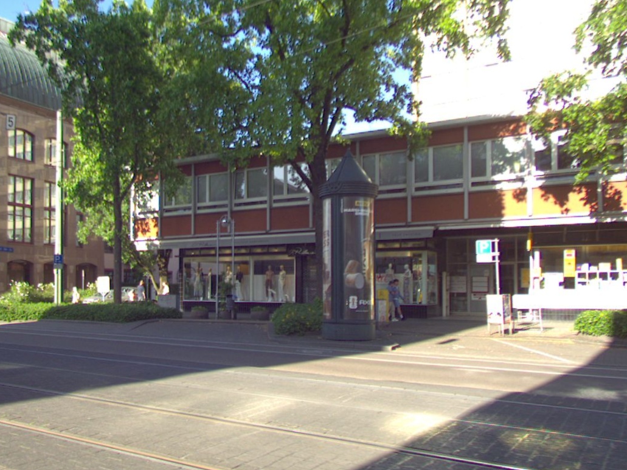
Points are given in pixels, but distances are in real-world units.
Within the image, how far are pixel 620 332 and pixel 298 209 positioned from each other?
14.6 m

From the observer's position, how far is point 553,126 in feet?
71.7

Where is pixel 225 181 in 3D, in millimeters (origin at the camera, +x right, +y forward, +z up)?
(-4462, 30802, 2646)

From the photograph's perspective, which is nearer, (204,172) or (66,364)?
(66,364)

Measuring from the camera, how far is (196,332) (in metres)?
20.7

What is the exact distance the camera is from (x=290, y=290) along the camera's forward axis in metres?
32.2

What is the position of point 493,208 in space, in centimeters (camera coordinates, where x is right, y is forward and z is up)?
(688, 2533, 97)

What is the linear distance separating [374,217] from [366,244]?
0.98 metres

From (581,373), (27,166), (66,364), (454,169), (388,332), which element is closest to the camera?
(66,364)

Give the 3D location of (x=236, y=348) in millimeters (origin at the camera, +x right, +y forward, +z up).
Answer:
(-1977, 15347, -2830)

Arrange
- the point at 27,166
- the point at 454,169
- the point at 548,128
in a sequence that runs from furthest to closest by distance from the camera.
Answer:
the point at 27,166, the point at 454,169, the point at 548,128

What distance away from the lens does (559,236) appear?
26.2 metres

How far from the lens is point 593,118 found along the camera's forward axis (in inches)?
832

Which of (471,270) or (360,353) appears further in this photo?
(471,270)

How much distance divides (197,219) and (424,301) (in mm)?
11850

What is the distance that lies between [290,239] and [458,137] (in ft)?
27.8

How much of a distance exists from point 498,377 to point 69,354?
323 inches

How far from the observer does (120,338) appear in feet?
59.5

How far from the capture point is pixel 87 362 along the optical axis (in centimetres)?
1073

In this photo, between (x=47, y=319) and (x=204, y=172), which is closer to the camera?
(x=47, y=319)

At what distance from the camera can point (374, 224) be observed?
18.2 metres

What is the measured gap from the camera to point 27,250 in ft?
154

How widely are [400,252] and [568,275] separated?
6.93m
